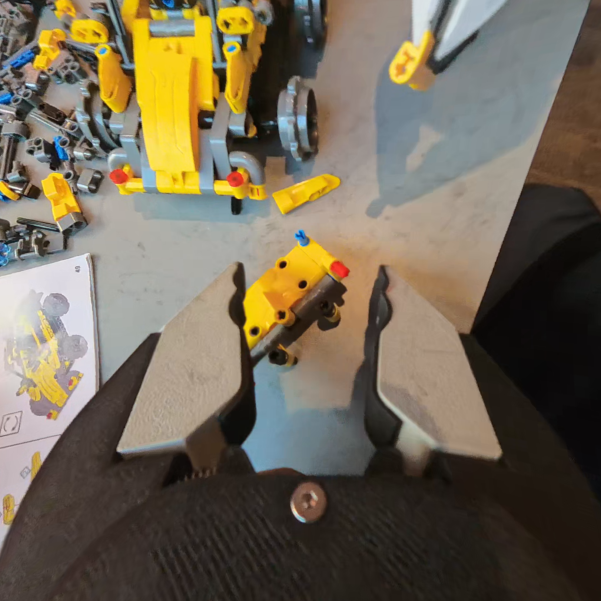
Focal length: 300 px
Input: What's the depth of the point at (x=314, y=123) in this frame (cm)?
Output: 16.0 cm
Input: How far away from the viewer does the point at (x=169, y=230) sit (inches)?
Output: 7.3 in
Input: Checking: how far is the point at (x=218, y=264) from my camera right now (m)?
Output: 0.176 m
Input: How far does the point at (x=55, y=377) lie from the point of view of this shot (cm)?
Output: 17.6 cm
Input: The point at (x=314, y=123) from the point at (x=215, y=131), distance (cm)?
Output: 5.3 cm
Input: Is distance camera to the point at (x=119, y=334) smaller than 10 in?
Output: yes
